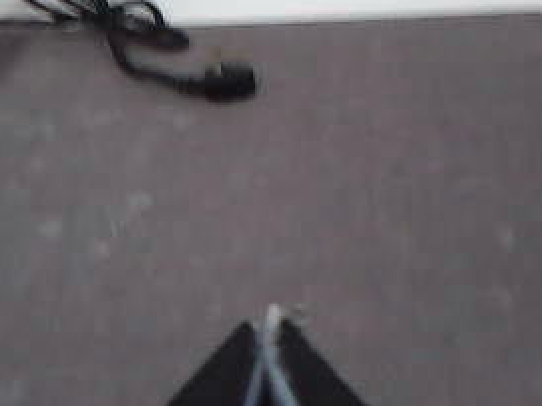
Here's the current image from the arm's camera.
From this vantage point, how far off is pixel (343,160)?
Around 541 millimeters
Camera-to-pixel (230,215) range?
Around 492 millimeters
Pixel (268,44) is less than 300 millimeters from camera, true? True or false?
False
